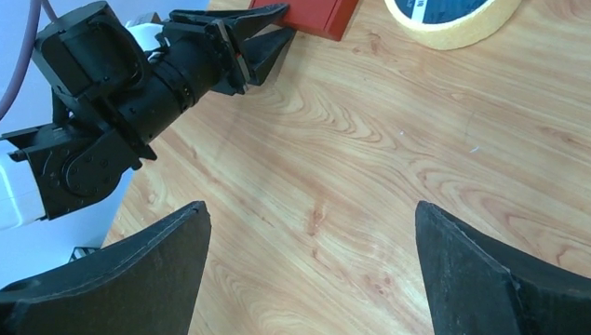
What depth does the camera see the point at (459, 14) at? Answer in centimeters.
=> Around 29.4 centimeters
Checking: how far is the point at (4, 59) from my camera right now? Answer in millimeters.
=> Around 483 millimeters
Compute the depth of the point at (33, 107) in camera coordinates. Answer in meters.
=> Around 0.525 meters
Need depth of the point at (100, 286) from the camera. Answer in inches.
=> Around 3.1 inches
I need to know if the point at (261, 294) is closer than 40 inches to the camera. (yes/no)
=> Yes
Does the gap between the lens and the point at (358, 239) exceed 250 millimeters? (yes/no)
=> Yes
